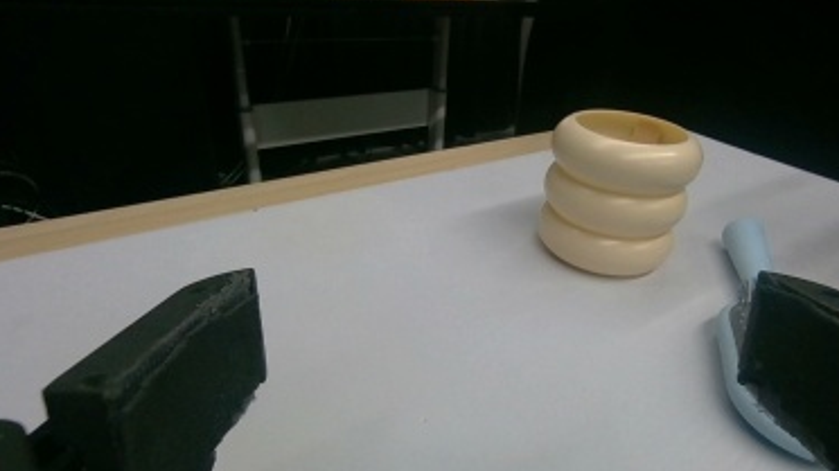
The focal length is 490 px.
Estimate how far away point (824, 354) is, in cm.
7.2
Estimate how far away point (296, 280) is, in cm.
32.5
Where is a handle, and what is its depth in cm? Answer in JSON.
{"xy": [745, 237], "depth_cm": 37.9}
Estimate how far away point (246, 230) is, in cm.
37.2
